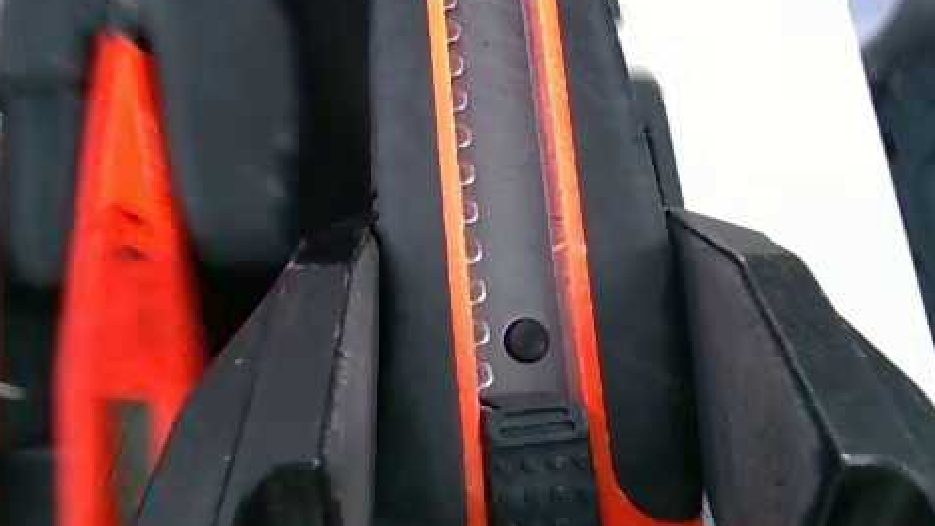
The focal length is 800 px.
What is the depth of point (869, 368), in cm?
6.2
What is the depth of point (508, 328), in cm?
8.8
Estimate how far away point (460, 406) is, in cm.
8.1
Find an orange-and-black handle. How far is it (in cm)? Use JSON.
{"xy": [536, 486], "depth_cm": 7.8}
